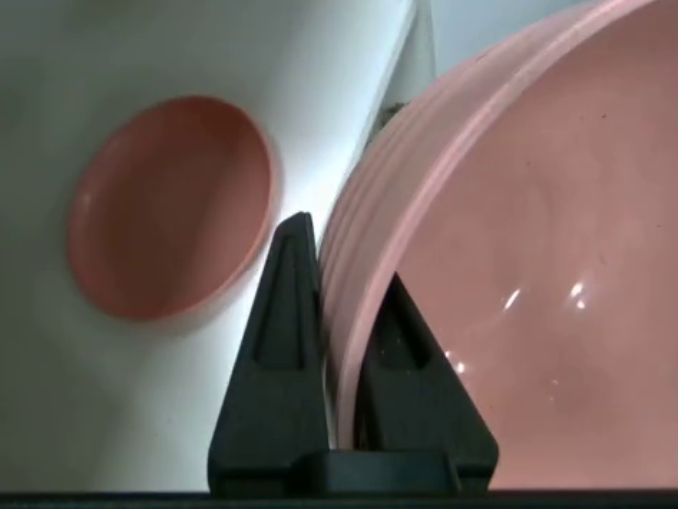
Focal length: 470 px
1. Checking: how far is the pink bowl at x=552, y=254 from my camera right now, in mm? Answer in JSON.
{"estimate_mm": 162}
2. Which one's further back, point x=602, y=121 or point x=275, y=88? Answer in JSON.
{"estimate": "point x=275, y=88"}
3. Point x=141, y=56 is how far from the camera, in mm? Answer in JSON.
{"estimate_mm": 411}
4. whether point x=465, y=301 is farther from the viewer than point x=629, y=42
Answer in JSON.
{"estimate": true}
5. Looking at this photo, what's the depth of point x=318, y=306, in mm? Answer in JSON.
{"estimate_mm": 91}
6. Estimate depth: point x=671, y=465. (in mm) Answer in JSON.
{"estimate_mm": 153}
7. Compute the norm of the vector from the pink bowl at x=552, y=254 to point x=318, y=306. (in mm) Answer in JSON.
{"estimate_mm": 103}
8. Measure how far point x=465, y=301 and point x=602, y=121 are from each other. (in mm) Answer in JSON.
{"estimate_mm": 65}
